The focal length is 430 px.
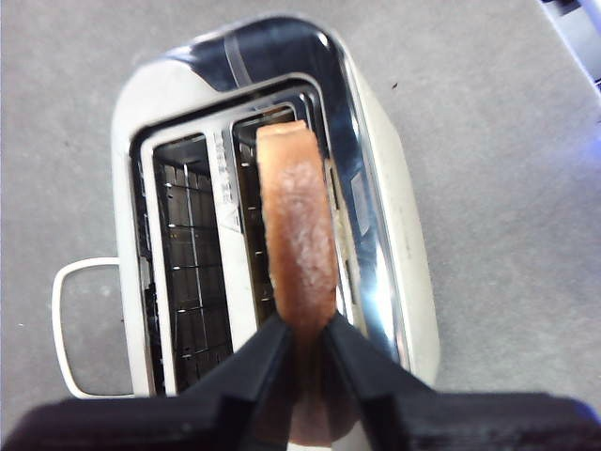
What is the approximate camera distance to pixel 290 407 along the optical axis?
11.0 cm

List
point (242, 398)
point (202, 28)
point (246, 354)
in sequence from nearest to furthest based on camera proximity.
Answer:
point (242, 398), point (246, 354), point (202, 28)

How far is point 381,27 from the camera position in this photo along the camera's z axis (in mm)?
390

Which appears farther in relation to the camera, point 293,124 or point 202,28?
point 202,28

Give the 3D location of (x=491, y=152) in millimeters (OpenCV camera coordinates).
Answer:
(150, -60, 349)

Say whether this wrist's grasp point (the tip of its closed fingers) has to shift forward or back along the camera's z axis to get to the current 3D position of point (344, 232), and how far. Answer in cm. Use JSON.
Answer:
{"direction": "forward", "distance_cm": 6.6}

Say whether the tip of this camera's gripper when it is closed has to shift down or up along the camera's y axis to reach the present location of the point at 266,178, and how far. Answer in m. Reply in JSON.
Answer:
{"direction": "up", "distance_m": 0.040}

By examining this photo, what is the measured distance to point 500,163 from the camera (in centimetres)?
34.6

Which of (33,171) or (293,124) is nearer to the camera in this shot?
(293,124)

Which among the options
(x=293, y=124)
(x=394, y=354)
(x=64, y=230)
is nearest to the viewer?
(x=293, y=124)

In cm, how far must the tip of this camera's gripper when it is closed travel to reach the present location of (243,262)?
9.4

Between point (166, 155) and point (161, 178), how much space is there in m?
0.015

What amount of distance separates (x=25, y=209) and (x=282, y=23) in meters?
0.479

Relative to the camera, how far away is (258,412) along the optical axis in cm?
7.7

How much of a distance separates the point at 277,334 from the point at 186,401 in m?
0.049

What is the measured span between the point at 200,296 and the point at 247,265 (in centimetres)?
6.4

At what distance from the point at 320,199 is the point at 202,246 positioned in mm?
181

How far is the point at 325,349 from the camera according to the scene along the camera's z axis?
0.106 meters

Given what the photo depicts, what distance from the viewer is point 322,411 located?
0.113 meters

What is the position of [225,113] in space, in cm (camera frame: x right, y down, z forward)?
(-4.5, -6.2, 23.3)

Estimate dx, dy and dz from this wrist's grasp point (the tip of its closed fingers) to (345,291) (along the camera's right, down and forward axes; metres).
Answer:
(0.017, 0.004, 0.065)

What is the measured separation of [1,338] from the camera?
552mm

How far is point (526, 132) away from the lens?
34.1 centimetres

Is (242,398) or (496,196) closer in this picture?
(242,398)

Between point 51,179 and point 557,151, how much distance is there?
54.7 cm

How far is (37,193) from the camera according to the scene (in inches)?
21.21

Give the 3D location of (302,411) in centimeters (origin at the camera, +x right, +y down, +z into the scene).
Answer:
(-0.1, 4.9, 11.3)
